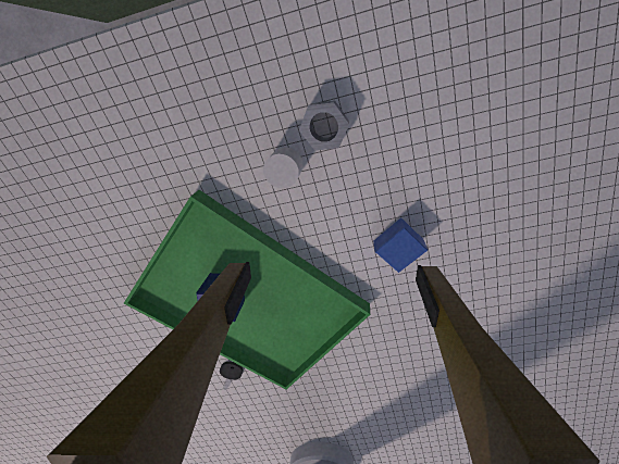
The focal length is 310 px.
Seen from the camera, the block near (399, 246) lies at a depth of 25.5 cm.
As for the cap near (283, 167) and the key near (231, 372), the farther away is the key.
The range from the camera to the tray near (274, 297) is 31.9 cm.
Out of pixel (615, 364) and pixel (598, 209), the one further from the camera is pixel (615, 364).
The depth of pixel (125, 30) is 22.6 cm.
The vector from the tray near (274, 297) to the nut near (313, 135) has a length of 16.9 cm.
